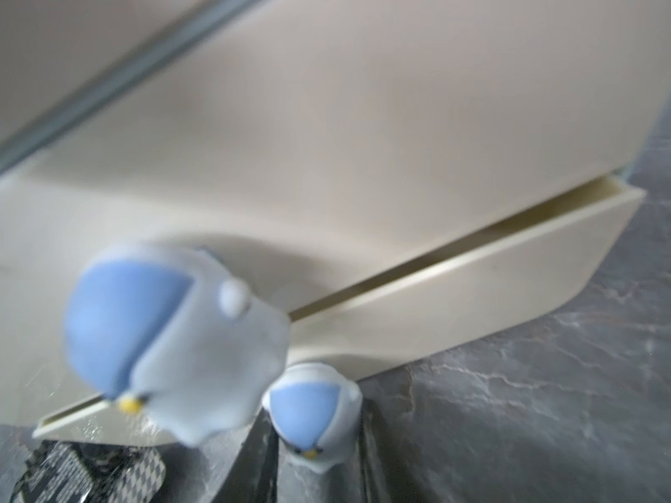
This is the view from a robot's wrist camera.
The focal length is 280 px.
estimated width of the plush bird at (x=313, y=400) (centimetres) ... 2.6
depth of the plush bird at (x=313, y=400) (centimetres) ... 7.8
